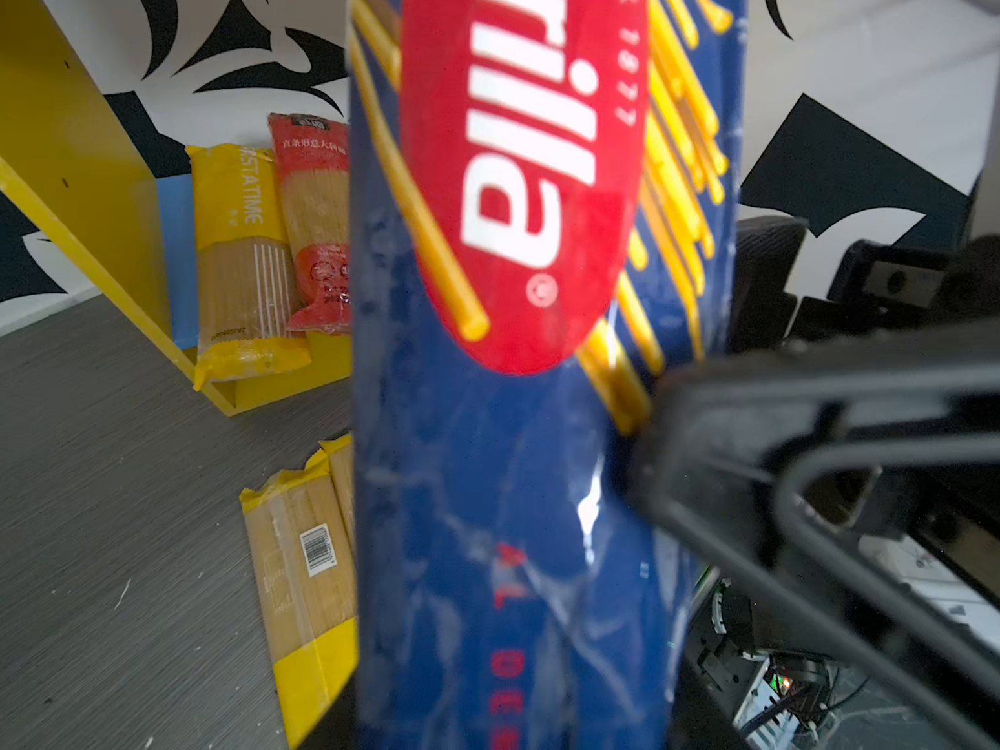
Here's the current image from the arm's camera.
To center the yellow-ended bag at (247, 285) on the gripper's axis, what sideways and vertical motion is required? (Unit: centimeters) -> left 23.0, down 3.5
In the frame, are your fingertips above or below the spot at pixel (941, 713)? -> above
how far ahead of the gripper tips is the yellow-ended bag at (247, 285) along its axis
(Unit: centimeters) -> 29.3
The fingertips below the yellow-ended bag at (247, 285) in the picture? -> yes
